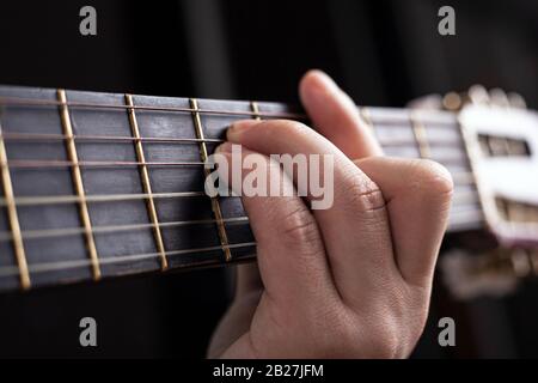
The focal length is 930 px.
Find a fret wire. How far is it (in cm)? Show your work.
Position in the image: (78, 184)
Endpoints: (59, 89), (97, 278)
Size in pixels = √((97 - 59)² + (278 - 89)²) = 193 px
Physical size ≈ 5.2 cm
Distance = focal length × physical size / size in pixels = 930 × 5.2 / 193 = 25.1 cm
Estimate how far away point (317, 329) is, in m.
0.276
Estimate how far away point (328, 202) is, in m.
0.275
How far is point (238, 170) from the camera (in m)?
0.274
